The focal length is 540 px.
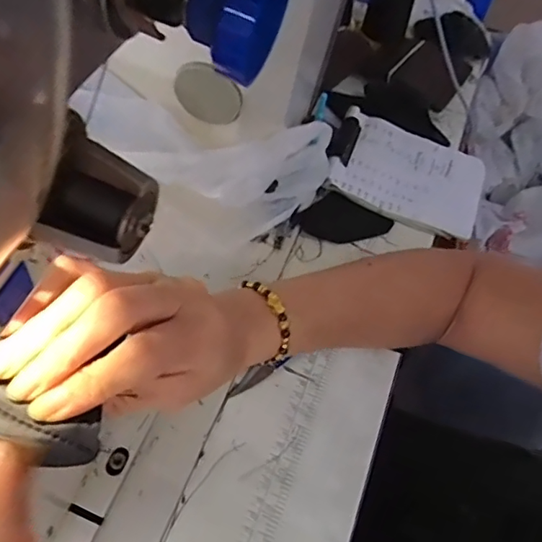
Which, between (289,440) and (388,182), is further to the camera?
(388,182)

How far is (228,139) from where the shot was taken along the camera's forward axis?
15.43 inches

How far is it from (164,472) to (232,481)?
4.6 cm

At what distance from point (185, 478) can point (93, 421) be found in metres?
0.185

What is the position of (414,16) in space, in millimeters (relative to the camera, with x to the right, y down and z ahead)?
(172, -304, 645)

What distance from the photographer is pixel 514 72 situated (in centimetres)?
85.2

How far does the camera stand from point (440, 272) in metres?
0.382

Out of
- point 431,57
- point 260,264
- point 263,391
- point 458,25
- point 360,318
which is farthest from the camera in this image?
point 458,25

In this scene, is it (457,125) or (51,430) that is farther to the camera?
(457,125)

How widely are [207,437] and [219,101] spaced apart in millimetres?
233

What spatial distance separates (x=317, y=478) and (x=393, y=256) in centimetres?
16.4

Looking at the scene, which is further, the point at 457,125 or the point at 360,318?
the point at 457,125

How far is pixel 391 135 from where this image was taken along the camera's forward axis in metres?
0.528

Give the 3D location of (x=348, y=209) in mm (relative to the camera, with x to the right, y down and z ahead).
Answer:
(72, -57, 503)

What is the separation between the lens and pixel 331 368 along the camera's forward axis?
418 millimetres

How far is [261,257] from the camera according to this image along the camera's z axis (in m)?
0.460

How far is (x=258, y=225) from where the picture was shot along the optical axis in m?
0.455

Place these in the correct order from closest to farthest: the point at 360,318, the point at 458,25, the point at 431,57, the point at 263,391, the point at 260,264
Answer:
the point at 360,318 → the point at 263,391 → the point at 260,264 → the point at 431,57 → the point at 458,25

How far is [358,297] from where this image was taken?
36.2 cm

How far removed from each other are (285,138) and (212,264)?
0.118m

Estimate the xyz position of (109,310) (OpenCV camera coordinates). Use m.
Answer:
(-0.059, 0.014, 0.196)

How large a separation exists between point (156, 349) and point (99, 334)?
0.021 meters

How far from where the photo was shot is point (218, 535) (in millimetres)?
352
